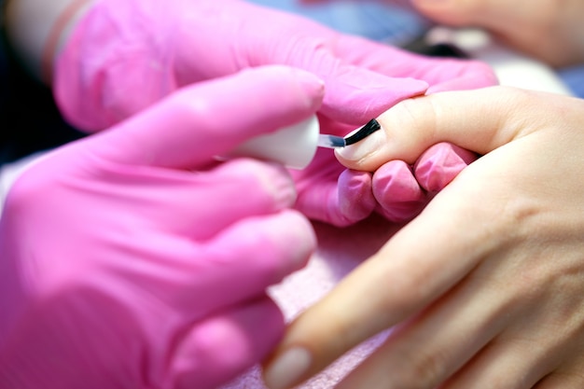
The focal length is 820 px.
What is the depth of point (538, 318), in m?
0.255
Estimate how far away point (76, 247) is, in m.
0.226
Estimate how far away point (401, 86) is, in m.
0.273
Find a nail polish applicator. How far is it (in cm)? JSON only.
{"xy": [298, 144], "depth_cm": 24.2}
